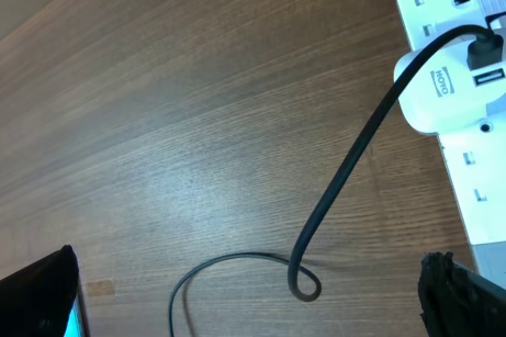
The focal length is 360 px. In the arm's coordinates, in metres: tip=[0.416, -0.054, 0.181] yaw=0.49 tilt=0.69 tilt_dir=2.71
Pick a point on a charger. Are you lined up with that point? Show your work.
Charger: pixel (478, 80)
Spot straight below the gripper: (365, 209)
Error right in the image ≈ 0.070 m
Error up in the image ≈ 0.076 m
Image right, in the arm's axes = (cos(yaw), sin(yaw)) = (cos(0.49), sin(0.49)) = (0.882, 0.471)
Image up, in the arm's axes = (-sin(yaw), cos(yaw)) = (-0.471, 0.882)
Move = error right × image right + error up × image up = 0.070 × (0.882, 0.471) + 0.076 × (-0.471, 0.882) = (0.026, 0.100) m
Goal = tip + move = (0.416, -0.054) + (0.026, 0.100) = (0.442, 0.046) m
Distance to move = √(0.026² + 0.100²) = 0.103 m
Lined up (within 0.02 m)? 0.103 ≥ 0.02, so no
